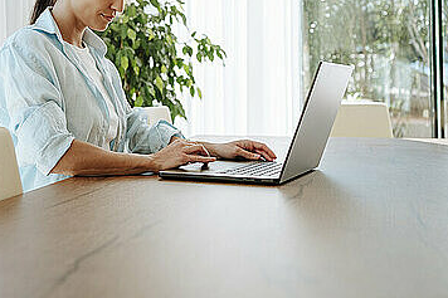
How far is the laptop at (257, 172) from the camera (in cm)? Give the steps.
Endpoints: (187, 180), (353, 66)
True size ≈ 38.1 cm
Size in the image = √((353 − 187)² + (180 − 66)²) = 201 px
Focal length ≈ 770 px
Depth = focal length × true size ÷ size in the image = 770 × 38.1 ÷ 201 = 146.0 cm
